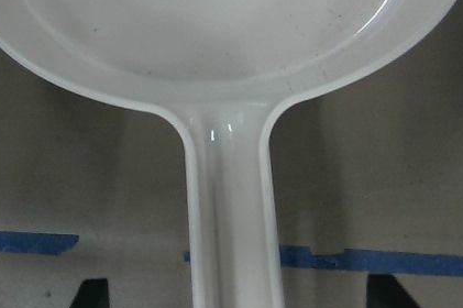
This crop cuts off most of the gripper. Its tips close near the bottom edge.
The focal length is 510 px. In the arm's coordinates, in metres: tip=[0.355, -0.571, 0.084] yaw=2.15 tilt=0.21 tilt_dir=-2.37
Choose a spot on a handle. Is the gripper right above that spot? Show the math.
Handle: pixel (229, 211)
Going straight down, the gripper lands at: (233, 288)
Error right in the image ≈ -0.002 m
Error up in the image ≈ 0.025 m
Image right, in the arm's axes = (cos(yaw), sin(yaw)) = (cos(2.15), sin(2.15)) = (-0.547, 0.837)
Image up, in the arm's axes = (-sin(yaw), cos(yaw)) = (-0.837, -0.547)
Move = error right × image right + error up × image up = -0.002 × (-0.547, 0.837) + 0.025 × (-0.837, -0.547) = (-0.020, -0.015) m
New position = tip + move = (0.355, -0.571) + (-0.020, -0.015) = (0.335, -0.586) m
Distance to move = √((-0.020)² + (-0.015)²) = 0.025 m
Lined up (within 0.02 m)? 0.025 ≥ 0.02, so no
